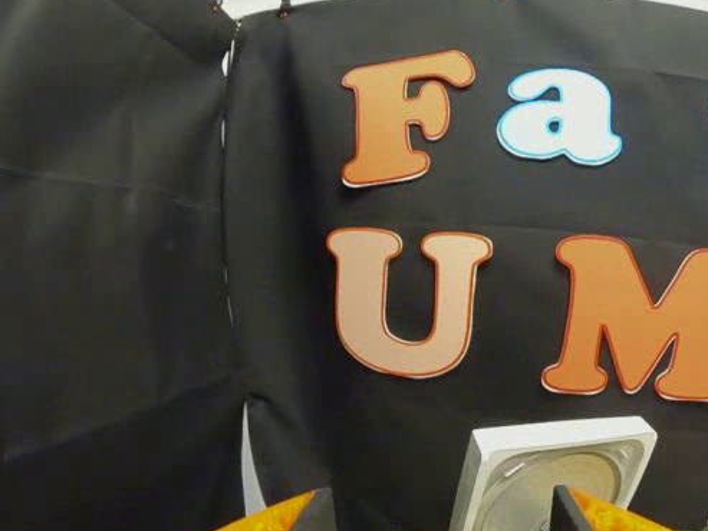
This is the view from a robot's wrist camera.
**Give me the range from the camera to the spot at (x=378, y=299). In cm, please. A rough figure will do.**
I'd say 87 cm.

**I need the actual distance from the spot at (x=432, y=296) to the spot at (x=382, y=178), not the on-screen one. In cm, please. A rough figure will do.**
About 27 cm, straight-line.

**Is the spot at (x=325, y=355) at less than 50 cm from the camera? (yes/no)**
no

